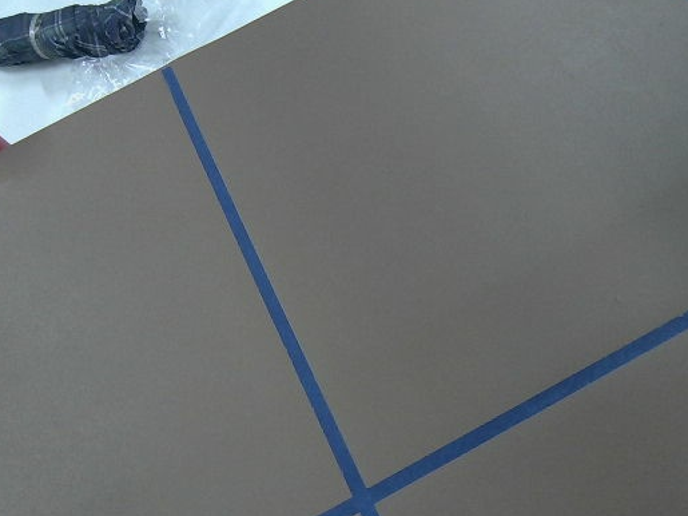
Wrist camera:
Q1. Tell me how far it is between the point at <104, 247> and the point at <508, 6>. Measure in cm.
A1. Roughly 37.9 cm.

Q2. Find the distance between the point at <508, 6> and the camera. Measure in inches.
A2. I'd say 20.1 in.

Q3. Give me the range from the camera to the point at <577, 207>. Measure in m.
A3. 0.430 m, roughly.

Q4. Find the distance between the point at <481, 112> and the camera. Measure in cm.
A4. Looks like 47.5 cm.

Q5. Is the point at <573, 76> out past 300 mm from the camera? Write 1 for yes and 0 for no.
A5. 1

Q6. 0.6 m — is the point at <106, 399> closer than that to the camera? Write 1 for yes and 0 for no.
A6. 1

